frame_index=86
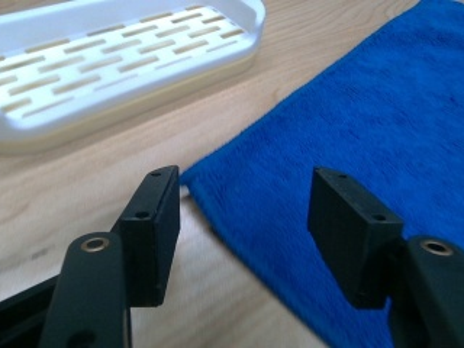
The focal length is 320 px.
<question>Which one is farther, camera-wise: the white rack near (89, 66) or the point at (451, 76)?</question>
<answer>The more distant is the point at (451, 76).</answer>
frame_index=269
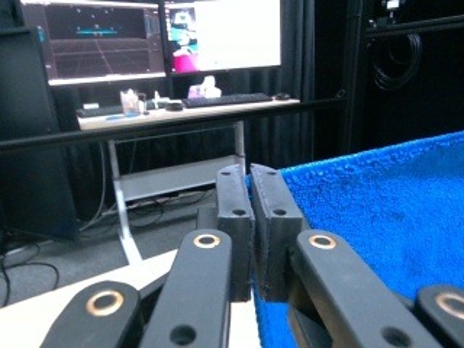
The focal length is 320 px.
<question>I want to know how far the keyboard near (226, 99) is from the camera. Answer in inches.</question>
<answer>Depth: 60.8 inches.</answer>
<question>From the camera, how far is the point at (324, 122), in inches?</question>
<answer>61.1 inches, roughly.</answer>
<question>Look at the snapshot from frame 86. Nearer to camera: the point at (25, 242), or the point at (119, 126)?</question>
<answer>It's the point at (25, 242).</answer>
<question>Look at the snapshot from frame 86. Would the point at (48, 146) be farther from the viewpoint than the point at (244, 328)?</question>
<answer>Yes.</answer>
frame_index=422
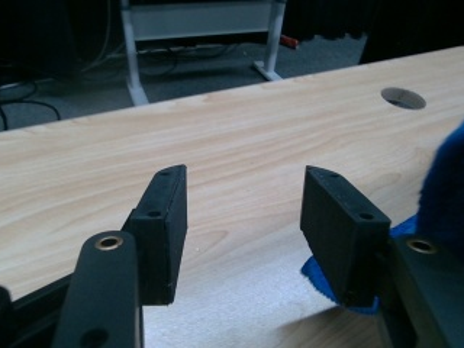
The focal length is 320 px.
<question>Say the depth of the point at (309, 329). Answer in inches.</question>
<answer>It's about 6.9 inches away.</answer>
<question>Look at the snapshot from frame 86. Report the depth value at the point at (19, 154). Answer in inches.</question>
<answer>Depth: 5.1 inches.</answer>
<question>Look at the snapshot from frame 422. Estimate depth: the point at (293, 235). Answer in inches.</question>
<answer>It's roughly 8.6 inches from the lens.</answer>
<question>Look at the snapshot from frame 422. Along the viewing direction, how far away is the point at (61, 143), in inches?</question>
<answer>10.5 inches from the camera.</answer>
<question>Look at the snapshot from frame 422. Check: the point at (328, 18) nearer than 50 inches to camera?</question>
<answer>No.</answer>
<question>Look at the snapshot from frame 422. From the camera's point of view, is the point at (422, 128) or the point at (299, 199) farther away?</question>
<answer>The point at (422, 128).</answer>
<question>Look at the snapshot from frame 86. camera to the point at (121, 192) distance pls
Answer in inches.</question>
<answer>Its depth is about 5.1 inches.</answer>
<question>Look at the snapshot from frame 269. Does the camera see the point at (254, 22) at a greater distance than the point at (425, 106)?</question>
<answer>Yes.</answer>
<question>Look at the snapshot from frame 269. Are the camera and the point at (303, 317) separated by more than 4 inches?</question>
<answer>No.</answer>
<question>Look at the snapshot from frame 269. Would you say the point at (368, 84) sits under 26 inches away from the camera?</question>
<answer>No.</answer>
